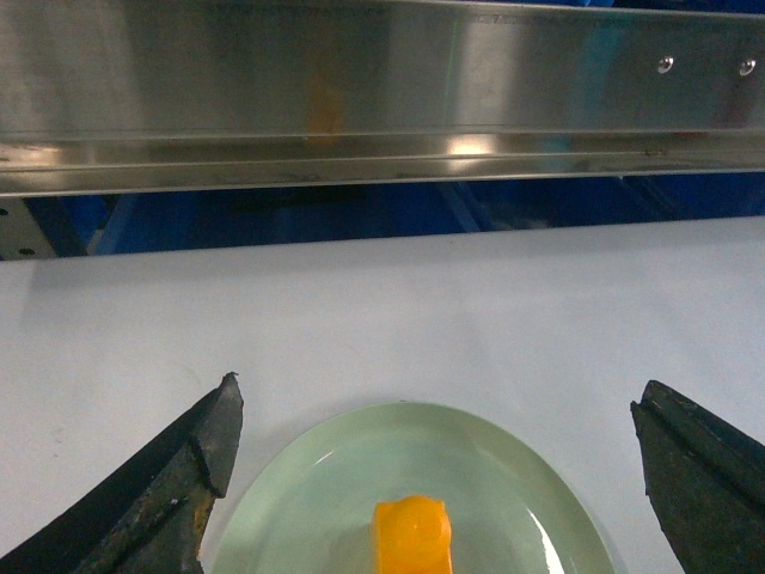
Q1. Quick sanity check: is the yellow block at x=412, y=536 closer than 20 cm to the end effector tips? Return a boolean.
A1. True

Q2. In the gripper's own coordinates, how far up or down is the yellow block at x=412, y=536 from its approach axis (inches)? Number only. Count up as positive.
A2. -4.2

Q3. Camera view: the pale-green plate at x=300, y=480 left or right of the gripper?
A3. left

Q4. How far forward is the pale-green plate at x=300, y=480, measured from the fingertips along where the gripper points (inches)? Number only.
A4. 3.5

